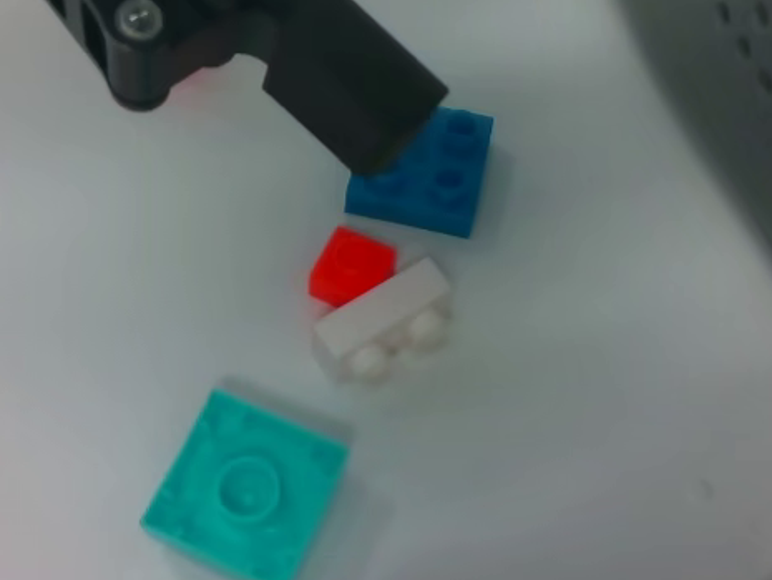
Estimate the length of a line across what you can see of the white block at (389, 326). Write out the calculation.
Actual size ≈ 3.3 cm
Opposite edges: (322, 366), (451, 290)
Apparent size = √((451 - 322)² + (366 - 290)²) = 150 px
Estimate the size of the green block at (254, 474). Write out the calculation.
Actual size ≈ 3.2 cm
Opposite edges: (212, 564), (282, 417)
Apparent size = √((282 - 212)² + (564 - 417)²) = 163 px
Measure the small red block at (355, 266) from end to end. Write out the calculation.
Actual size ≈ 1.8 cm
Opposite edges: (335, 307), (370, 238)
Apparent size = √((370 - 335)² + (307 - 238)²) = 77 px
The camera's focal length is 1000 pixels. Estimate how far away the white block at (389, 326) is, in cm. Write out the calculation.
Depth = focal length · actual size / apparent size = 1000 · 3.3 / 150 = 22.0 cm
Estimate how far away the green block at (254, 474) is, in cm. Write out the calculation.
Depth = focal length · actual size / apparent size = 1000 · 3.2 / 163 = 19.6 cm
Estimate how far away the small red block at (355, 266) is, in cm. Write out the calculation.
Depth = focal length · actual size / apparent size = 1000 · 1.8 / 77 = 23.4 cm
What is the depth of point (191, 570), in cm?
20.4
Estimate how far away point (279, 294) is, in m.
0.237
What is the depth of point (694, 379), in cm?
22.7
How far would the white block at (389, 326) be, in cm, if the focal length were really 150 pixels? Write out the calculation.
Depth = focal length · actual size / apparent size = 150 · 3.3 / 150 = 3.3 cm
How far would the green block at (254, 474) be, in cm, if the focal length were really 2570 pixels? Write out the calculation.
Depth = focal length · actual size / apparent size = 2570 · 3.2 / 163 = 50.5 cm
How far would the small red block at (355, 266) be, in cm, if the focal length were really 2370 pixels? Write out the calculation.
Depth = focal length · actual size / apparent size = 2370 · 1.8 / 77 = 55.4 cm
